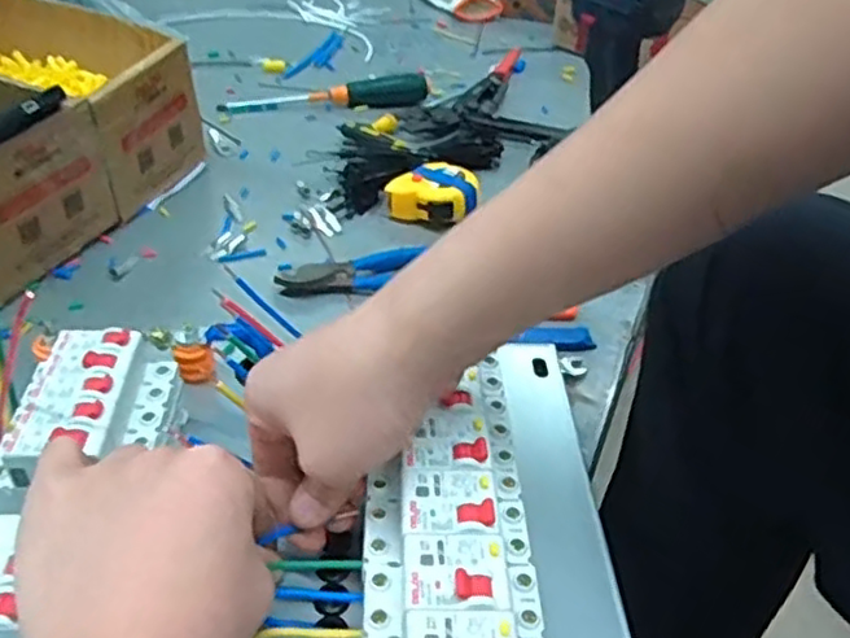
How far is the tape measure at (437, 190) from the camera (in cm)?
70.7
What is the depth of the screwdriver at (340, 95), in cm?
88.0
